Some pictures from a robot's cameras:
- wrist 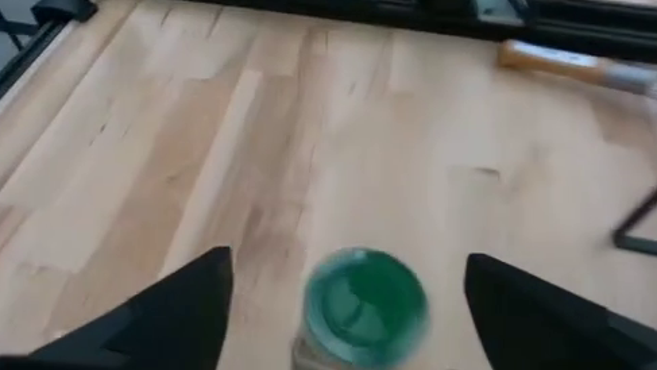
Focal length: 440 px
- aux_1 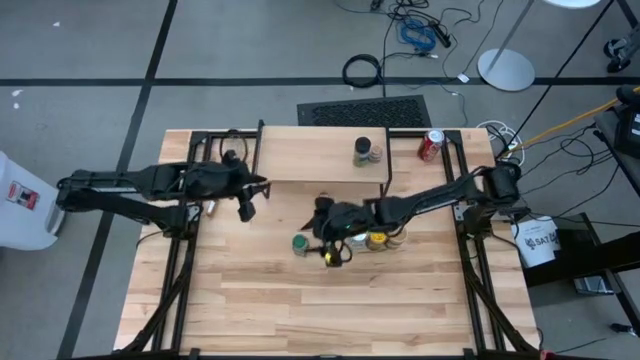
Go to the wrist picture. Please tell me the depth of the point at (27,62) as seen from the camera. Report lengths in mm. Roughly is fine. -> 380mm
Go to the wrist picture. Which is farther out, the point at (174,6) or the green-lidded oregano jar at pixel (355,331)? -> the point at (174,6)
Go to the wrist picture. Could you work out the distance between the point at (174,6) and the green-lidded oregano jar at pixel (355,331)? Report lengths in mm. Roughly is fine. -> 416mm
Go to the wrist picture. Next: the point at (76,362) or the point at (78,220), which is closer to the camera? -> the point at (76,362)
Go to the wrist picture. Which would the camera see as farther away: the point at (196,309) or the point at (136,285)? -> the point at (136,285)
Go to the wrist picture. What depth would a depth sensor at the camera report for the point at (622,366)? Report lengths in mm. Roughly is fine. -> 61mm
